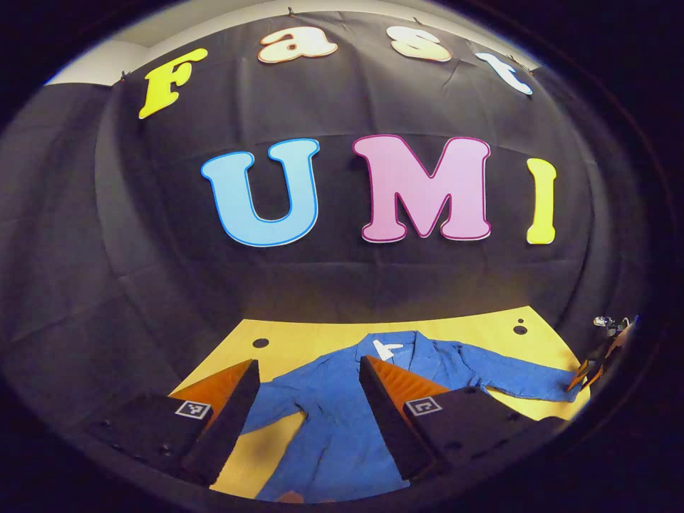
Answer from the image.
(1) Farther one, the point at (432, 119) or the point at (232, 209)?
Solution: point at (232, 209)
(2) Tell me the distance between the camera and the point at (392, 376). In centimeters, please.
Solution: 11.4
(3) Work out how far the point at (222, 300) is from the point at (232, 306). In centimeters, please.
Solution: 4.5
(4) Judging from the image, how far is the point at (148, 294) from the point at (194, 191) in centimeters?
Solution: 47.1
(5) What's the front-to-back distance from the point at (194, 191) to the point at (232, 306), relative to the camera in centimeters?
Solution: 16.7
